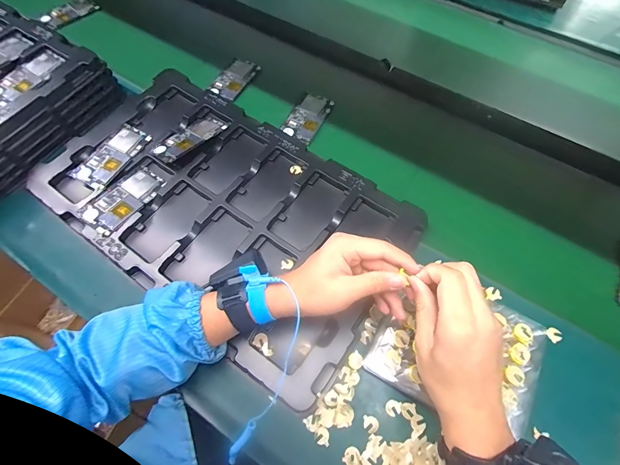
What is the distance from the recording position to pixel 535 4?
78.1 centimetres

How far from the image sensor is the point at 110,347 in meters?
0.34

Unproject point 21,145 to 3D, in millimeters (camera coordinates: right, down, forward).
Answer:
(-451, -136, 492)

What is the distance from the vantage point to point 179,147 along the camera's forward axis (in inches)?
20.41

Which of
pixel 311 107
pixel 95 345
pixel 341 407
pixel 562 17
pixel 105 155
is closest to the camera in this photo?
pixel 95 345

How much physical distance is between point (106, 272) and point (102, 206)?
0.10 meters

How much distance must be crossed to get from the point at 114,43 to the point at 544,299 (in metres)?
1.06

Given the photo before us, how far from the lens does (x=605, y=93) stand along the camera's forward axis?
0.82 meters

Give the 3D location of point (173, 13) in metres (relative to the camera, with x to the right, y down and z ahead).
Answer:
(-0.444, -0.711, 1.023)

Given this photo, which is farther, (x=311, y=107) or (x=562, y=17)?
(x=562, y=17)

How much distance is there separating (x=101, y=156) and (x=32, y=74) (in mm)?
175

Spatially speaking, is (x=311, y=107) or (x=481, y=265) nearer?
(x=481, y=265)

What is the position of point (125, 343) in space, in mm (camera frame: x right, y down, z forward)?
(-198, 120, 339)

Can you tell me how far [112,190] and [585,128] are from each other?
1181mm

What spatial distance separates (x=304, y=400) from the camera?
37.6cm

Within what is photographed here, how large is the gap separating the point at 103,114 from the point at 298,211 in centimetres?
40.0

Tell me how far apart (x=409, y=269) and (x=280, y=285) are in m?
0.14

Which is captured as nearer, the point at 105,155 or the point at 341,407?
the point at 341,407

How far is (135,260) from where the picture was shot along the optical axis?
0.45 m

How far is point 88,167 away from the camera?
50.7 cm

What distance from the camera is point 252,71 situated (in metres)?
0.63

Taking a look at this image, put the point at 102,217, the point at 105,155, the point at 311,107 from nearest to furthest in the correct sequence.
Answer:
the point at 102,217
the point at 105,155
the point at 311,107

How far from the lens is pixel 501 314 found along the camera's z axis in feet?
1.28
